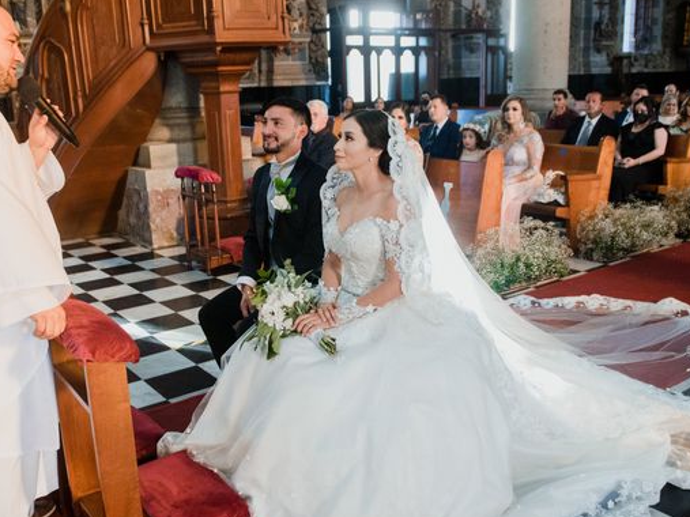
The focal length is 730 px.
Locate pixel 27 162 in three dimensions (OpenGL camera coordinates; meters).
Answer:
(-1.16, 0.35, -2.64)

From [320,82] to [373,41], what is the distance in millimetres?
1888

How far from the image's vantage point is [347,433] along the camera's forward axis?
271cm

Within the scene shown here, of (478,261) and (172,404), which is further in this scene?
(478,261)

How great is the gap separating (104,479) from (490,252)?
4360 millimetres

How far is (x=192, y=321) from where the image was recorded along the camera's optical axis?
216 inches

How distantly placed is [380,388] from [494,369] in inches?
24.9

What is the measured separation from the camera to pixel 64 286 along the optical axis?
233 centimetres

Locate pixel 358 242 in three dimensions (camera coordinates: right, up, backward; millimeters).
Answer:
(59, 69, -3228)

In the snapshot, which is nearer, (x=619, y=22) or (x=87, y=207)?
(x=87, y=207)

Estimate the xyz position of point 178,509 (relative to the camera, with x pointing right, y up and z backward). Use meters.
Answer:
(-0.60, -0.91, -2.64)

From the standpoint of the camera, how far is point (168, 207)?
305 inches

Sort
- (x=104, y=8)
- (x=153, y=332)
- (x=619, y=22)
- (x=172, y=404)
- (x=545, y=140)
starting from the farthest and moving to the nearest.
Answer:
1. (x=619, y=22)
2. (x=545, y=140)
3. (x=104, y=8)
4. (x=153, y=332)
5. (x=172, y=404)

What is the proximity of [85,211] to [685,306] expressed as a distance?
20.3ft

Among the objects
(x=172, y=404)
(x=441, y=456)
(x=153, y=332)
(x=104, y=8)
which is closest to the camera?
(x=441, y=456)

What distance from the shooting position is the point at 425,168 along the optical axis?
678cm

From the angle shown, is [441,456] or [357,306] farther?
[357,306]

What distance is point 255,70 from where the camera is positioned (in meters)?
13.7

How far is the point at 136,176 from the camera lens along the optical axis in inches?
303

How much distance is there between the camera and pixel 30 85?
2.65 m

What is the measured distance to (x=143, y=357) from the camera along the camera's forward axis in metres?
4.83

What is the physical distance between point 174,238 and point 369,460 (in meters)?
5.60

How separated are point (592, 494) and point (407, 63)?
14659mm
